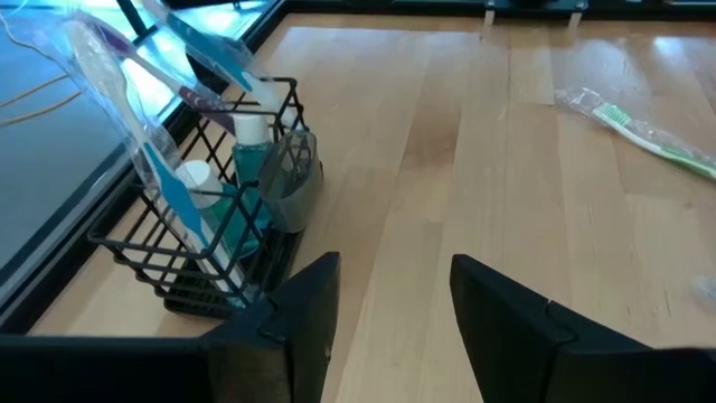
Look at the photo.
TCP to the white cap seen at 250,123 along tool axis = 154 mm
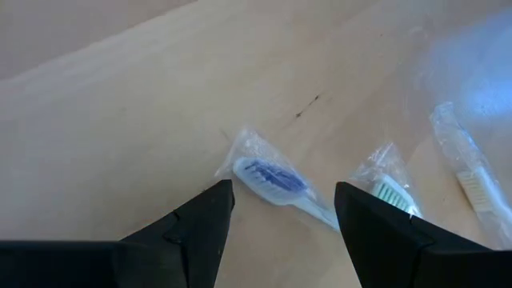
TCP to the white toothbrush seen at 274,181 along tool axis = 11 mm
